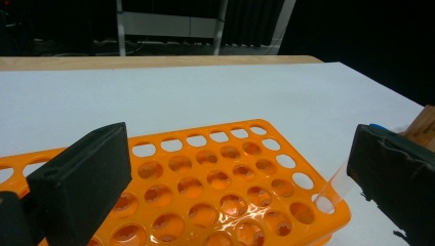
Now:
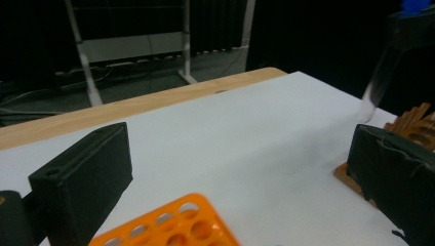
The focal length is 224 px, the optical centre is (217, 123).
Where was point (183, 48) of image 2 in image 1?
[215, 36]
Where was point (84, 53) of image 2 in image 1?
[122, 24]
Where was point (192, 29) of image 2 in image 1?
[226, 19]
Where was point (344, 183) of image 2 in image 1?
hidden
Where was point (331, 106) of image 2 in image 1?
[371, 94]
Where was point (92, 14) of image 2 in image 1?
out of view
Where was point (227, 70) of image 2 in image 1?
hidden
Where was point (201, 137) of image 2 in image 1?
[249, 94]
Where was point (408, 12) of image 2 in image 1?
moved
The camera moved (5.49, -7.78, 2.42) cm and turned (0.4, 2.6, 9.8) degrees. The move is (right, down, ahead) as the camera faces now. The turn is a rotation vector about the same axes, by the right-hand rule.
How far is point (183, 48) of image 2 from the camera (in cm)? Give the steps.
Match in image 1: (215, 36)
Lens distortion: small
Corrected for the turn = (215, 36) rotated by (-0.4, -2.6, -9.8) degrees = (190, 40)
Disparity in y = 40 - 48 = -8 px, too small to triangulate
Estimated depth ~ 181.0 cm
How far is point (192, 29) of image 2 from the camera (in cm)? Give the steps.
Match in image 1: (226, 19)
Lens distortion: small
Corrected for the turn = (226, 19) rotated by (-0.4, -2.6, -9.8) degrees = (198, 22)
Disparity in y = 22 - 29 = -7 px, too small to triangulate
Estimated depth ~ 223.1 cm
